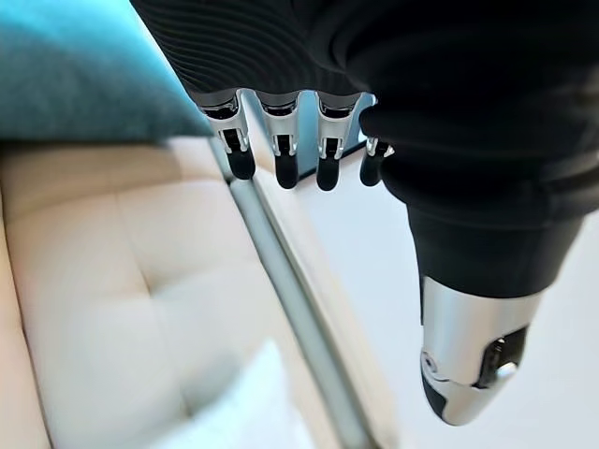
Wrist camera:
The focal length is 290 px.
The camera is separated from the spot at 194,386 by 42 centimeters.
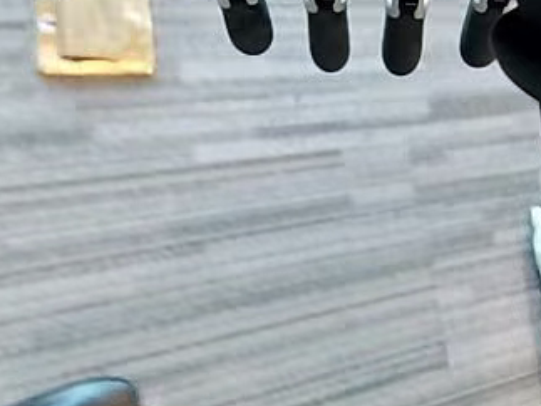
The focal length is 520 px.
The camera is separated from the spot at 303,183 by 63 centimeters.
